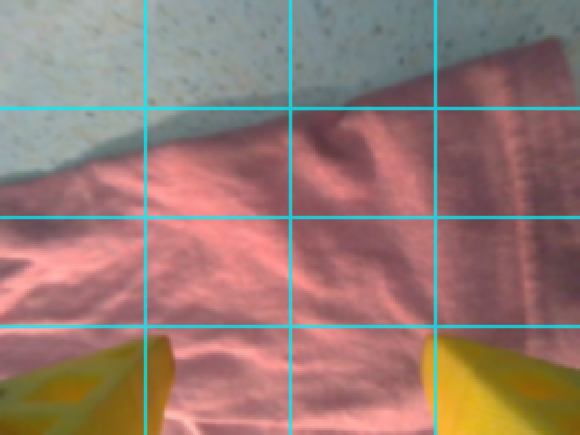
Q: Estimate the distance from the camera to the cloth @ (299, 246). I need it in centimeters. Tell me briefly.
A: Roughly 14.9 cm.
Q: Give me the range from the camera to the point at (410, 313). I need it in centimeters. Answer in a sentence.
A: I'd say 14.5 cm.
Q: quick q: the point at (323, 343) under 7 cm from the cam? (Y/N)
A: N
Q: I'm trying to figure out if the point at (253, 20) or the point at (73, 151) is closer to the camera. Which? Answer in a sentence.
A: The point at (253, 20) is closer to the camera.
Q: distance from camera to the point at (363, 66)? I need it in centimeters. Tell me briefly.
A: Approximately 14.0 cm.
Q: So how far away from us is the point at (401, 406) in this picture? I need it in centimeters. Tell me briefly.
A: About 14.5 cm from the camera.
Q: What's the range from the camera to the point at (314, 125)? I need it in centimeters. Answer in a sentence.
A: The point at (314, 125) sits about 13.6 cm away.
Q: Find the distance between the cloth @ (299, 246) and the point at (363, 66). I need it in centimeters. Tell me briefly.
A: About 7.6 cm, straight-line.
